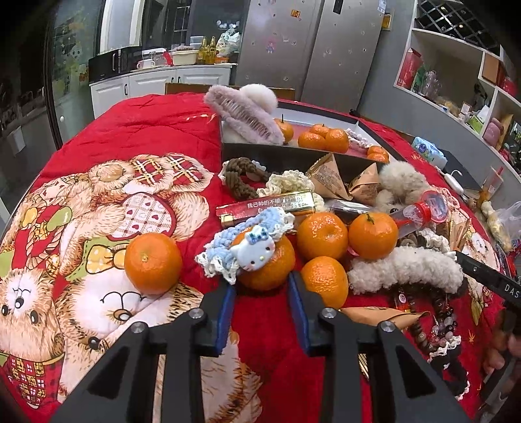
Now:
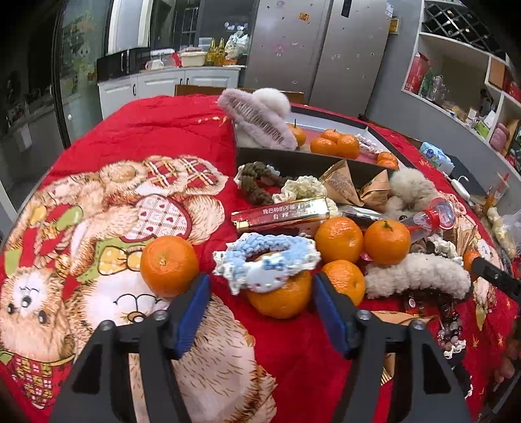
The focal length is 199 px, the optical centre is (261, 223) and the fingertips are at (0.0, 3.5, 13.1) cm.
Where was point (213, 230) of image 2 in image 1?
[197, 226]
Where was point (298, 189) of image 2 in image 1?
[283, 183]
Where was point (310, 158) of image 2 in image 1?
[297, 153]
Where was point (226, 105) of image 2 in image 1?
[212, 101]
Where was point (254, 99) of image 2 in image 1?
[240, 95]
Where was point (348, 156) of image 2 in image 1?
[337, 150]
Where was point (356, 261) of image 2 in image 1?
[340, 256]
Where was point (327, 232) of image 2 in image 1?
[310, 227]
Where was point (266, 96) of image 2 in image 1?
[252, 92]
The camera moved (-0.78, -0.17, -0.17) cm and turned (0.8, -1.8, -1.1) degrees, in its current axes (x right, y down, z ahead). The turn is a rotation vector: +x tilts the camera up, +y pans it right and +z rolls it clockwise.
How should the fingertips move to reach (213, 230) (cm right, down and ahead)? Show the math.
Same point in image 1: (197, 226)
Lens distortion: small
Corrected for the turn = (197, 226) rotated by (-0.8, 1.8, 1.1) degrees = (204, 228)
Disparity in x = 204 − 213 = -9 px, too small to triangulate
Estimated depth ≈ 15.6 cm
Right of the camera = (x − centre x) × depth / focal length = (213 − 261) × 15.6 / 199 = -3.8 cm
Down from the camera = (y − centre y) × depth / focal length = (230 − 223) × 15.6 / 199 = 0.5 cm
From the fingertips = (right, down, depth) − fingertips = (-3.8, 0.5, 15.6) − (0.0, 3.5, 13.1) = (-3.8, -3.0, 2.5) cm
Would the fingertips close on that exact spot? no
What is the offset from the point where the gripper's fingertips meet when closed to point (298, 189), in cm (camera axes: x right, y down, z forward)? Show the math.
Same point in image 1: (283, 183)
Lens distortion: small
Corrected for the turn = (283, 183) rotated by (-0.8, 1.8, 1.1) degrees = (290, 186)
Disparity in x = 290 − 298 = -8 px, too small to triangulate
Estimated depth ≈ 16.8 cm
Right of the camera = (x − centre x) × depth / focal length = (298 − 261) × 16.8 / 199 = 3.1 cm
Down from the camera = (y − centre y) × depth / focal length = (189 − 223) × 16.8 / 199 = -2.9 cm
From the fingertips = (right, down, depth) − fingertips = (3.1, -2.9, 16.8) − (0.0, 3.5, 13.1) = (3.1, -6.4, 3.7) cm
Would the fingertips close on that exact spot? no
